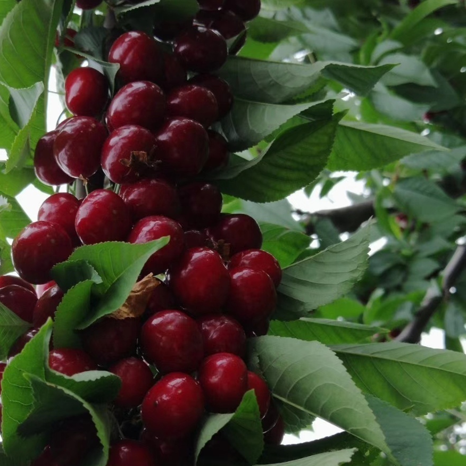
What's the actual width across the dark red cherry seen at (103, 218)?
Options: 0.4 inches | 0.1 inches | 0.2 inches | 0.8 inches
0.8 inches
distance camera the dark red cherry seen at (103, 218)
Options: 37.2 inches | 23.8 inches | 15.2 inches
15.2 inches
